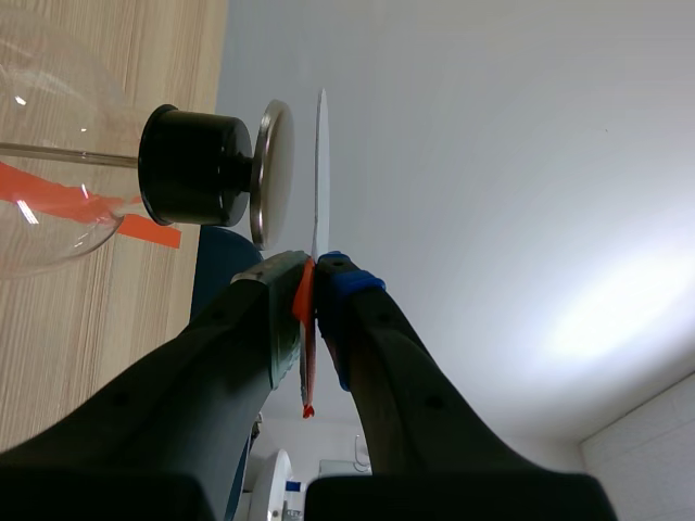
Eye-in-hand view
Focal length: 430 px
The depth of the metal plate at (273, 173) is 0.14 m.
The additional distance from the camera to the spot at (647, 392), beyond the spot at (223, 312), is 1.93 m.
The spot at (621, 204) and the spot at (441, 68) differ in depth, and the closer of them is the spot at (441, 68).
